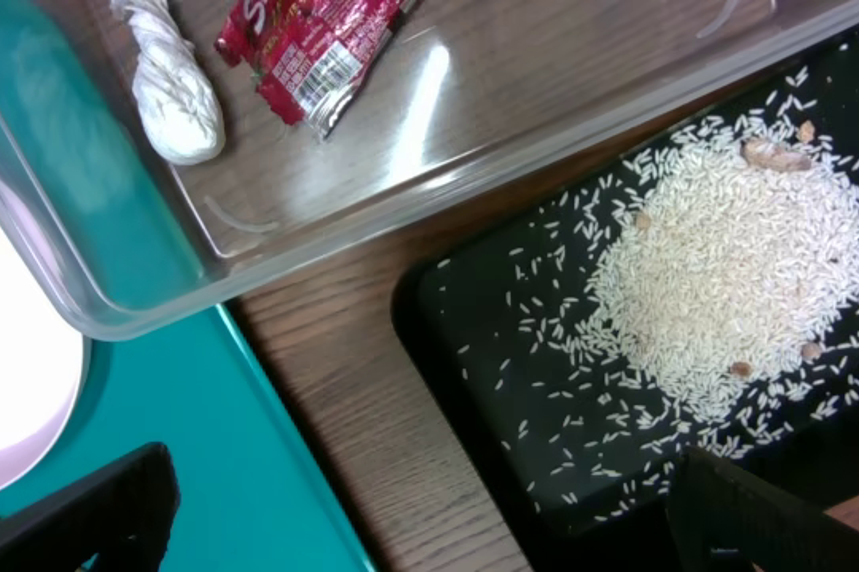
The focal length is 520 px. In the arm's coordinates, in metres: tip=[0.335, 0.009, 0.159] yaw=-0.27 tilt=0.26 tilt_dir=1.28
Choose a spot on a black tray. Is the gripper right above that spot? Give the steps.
Black tray: at (847, 453)
Where the gripper would land: (420, 297)
Offset right in the picture ≈ 0.208 m
Offset up in the picture ≈ -0.071 m
Picture right, in the arm's axes = (cos(yaw), sin(yaw)) = (cos(-0.27), sin(-0.27)) = (0.964, -0.267)
Picture up, in the arm's axes = (-sin(yaw), cos(yaw)) = (0.267, 0.964)
Move = offset right × picture right + offset up × picture up = 0.208 × (0.964, -0.267) + (-0.071) × (0.267, 0.964) = (0.182, -0.124) m
Goal = tip + move = (0.335, 0.009) + (0.182, -0.124) = (0.517, -0.115) m
Length of the move = √(0.182² + (-0.124)²) = 0.220 m
Lined up (within 0.02 m)? 0.220 ≥ 0.02, so no
